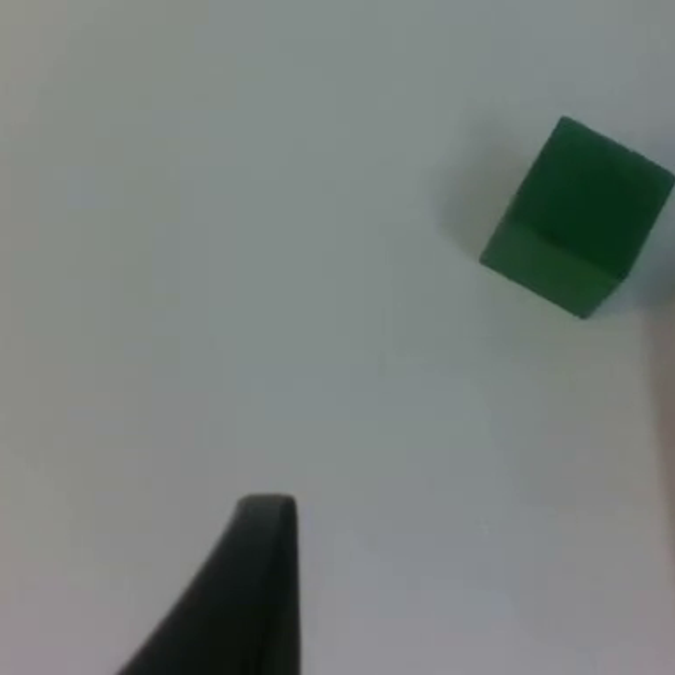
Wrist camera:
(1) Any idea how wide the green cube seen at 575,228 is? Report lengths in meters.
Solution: 0.048 m
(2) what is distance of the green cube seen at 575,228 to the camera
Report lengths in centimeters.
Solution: 39.1 cm
